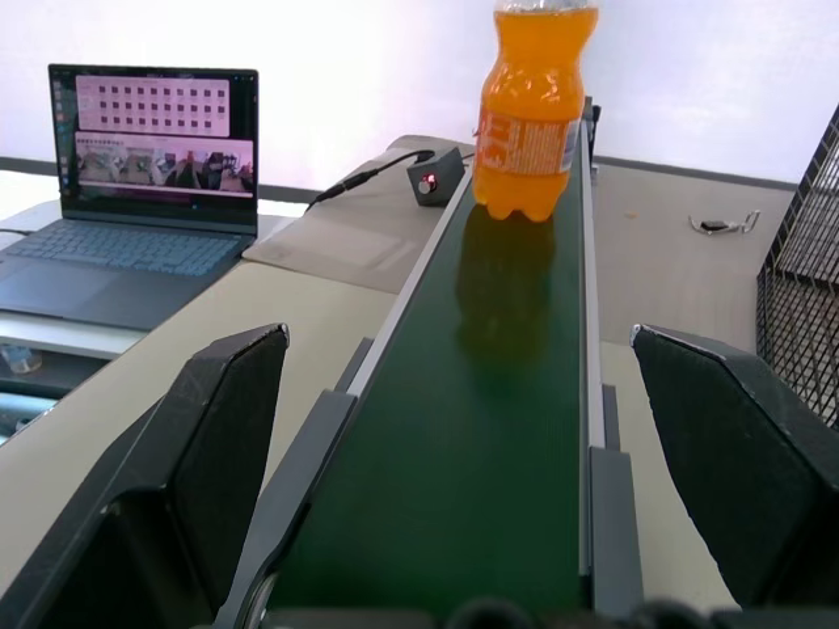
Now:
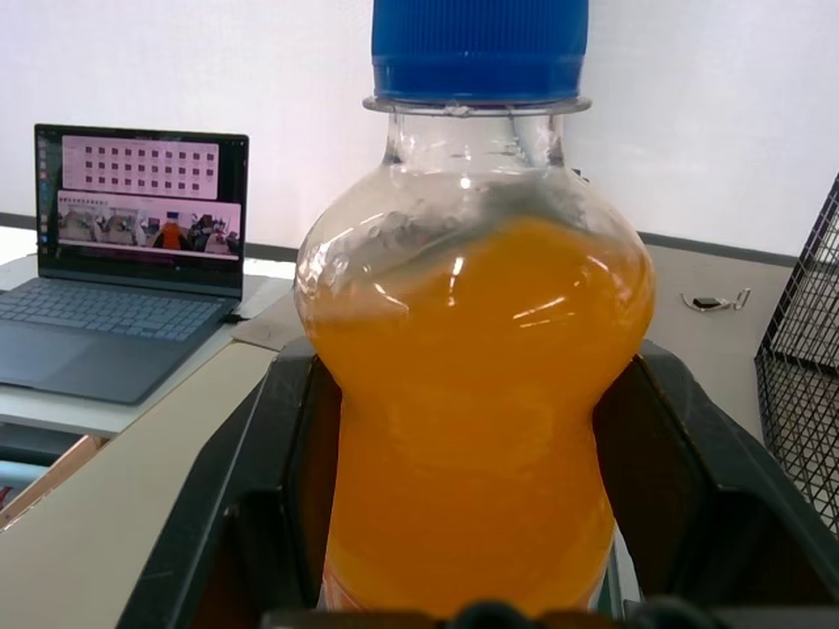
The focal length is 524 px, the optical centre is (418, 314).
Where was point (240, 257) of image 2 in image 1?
[254, 195]
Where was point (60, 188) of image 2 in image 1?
[77, 129]
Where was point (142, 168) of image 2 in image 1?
[155, 107]
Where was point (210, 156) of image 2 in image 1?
[221, 93]
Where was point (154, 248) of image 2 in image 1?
[170, 187]
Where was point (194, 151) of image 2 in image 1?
[205, 88]
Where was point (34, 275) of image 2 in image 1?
[59, 217]
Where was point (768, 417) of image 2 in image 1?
[764, 327]
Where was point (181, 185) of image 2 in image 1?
[194, 123]
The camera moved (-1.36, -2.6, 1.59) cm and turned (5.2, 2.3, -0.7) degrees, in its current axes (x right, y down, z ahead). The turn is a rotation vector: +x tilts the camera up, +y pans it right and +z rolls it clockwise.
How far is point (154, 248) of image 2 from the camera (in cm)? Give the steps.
Match in image 1: (170, 187)
Lens distortion: small
Without the rotation = (170, 187) rotated by (-5.2, -2.3, 0.7) degrees = (150, 231)
Disparity in y = 231 − 248 = -17 px
Pixels from centre = 231 − 314 = -83 px
Depth = (focal length × move down − pixels from centre × move ahead) / disparity = (524 × (-2.6) − (-83) × 1.59) / (-17) = (-1362.4 − (-131.97)) / (-17) = -1230.43 / (-17) = 72.4 cm
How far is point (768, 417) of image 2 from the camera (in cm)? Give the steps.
Match in image 1: (764, 327)
Lens distortion: small
Without the rotation = (764, 327) rotated by (-5.2, -2.3, 0.7) degrees = (736, 378)
Disparity in y = 378 − 417 = -39 px
Pixels from centre = 378 − 314 = 64 px
Depth = (focal length × move down − pixels from centre × move ahead) / disparity = (524 × (-2.6) − 64 × 1.59) / (-39) = (-1362.4 − 101.76) / (-39) = -1464.16 / (-39) = 37.5 cm
